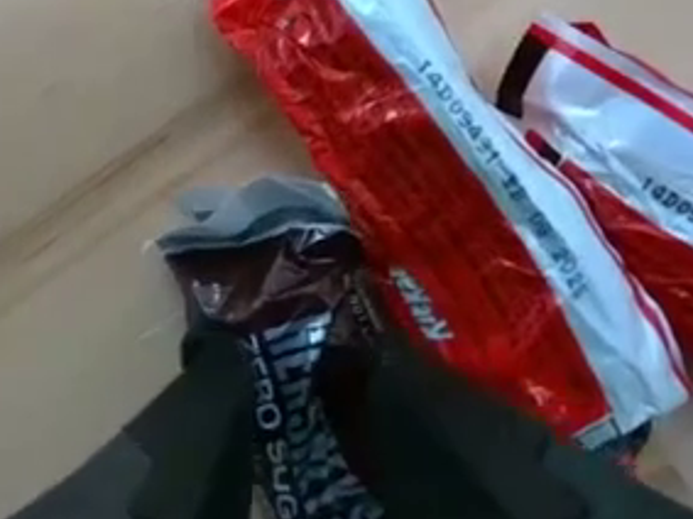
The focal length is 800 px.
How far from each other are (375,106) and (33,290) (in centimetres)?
5.3

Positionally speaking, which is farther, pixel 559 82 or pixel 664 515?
pixel 559 82

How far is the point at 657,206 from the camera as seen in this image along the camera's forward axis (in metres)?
0.11

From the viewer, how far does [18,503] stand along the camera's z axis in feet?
0.35

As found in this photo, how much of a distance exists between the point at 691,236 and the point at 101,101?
82 mm

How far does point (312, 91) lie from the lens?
0.343ft

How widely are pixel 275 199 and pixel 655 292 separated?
0.171 feet

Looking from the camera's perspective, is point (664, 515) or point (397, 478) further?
point (397, 478)

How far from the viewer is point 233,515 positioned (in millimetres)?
84

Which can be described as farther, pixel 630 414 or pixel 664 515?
pixel 630 414

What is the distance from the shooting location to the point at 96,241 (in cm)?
10.9

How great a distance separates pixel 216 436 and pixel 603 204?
2.36 inches

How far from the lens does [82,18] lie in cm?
10.9

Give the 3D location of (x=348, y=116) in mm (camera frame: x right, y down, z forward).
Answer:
(0, -19, 103)

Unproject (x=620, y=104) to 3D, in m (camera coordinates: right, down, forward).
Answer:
(0.036, -0.021, 0.110)

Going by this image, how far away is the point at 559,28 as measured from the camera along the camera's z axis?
0.11 meters

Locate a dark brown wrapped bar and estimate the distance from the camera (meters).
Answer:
[292,390], 0.100 meters

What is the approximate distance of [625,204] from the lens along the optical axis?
0.11 meters
